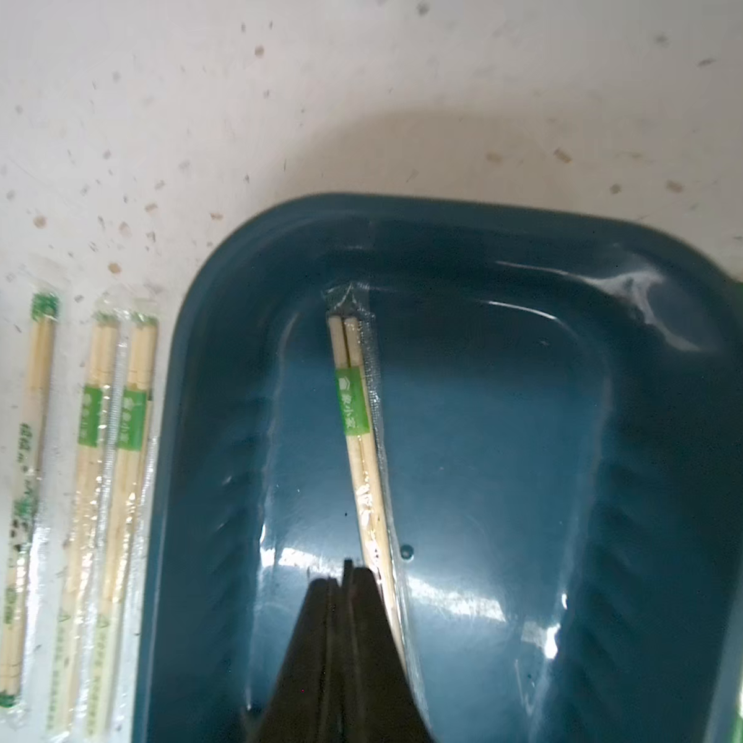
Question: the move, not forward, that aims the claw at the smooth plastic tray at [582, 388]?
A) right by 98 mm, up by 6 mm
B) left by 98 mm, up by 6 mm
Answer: A

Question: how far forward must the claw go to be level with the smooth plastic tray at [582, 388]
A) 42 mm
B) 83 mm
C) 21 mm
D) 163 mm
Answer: B

